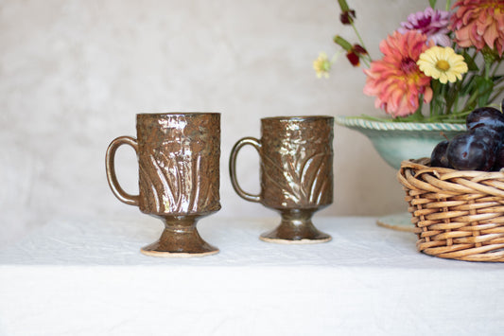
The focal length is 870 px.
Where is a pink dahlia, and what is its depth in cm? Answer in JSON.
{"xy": [399, 74], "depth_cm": 99.6}
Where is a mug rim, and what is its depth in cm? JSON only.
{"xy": [176, 114], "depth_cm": 89.1}
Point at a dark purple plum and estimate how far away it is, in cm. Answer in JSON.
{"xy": [470, 152], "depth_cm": 84.8}
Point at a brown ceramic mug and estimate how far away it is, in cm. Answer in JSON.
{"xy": [173, 177], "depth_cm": 89.5}
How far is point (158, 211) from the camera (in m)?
0.898
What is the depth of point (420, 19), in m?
1.009
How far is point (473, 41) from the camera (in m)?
0.963
